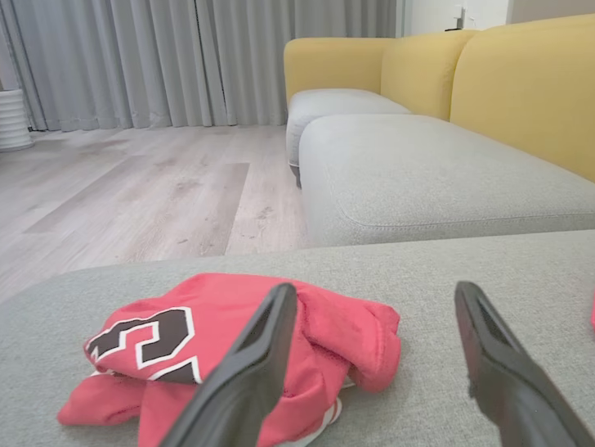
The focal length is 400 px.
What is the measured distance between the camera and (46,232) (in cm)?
157.3

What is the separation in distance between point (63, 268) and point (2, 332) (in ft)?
3.39

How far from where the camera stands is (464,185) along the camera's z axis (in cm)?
67.0

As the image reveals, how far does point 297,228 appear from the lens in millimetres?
1456

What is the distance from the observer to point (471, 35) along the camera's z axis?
4.909ft

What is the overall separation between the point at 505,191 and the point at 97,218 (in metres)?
1.50

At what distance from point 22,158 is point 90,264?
1.84m

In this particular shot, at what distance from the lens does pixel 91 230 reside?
1563mm

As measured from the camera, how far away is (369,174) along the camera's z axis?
76.7 centimetres

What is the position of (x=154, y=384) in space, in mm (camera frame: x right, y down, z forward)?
(-70, 80, 206)

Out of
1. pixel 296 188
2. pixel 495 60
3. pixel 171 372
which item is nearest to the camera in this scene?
pixel 171 372

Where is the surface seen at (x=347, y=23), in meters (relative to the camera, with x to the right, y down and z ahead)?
(0.430, -1.652, 3.445)

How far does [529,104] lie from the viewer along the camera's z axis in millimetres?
1019

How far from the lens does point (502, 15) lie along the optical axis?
1696 millimetres

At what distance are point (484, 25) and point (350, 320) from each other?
2096mm

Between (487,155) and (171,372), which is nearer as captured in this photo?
(171,372)

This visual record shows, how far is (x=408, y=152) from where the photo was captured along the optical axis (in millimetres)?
878

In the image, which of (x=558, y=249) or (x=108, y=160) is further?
(x=108, y=160)

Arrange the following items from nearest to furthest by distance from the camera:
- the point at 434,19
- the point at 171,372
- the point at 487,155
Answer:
the point at 171,372
the point at 487,155
the point at 434,19

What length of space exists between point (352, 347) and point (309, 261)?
20.6cm

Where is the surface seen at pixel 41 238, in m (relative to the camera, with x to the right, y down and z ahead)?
(-0.866, 0.058, 1.533)

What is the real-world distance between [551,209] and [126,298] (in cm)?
61.7
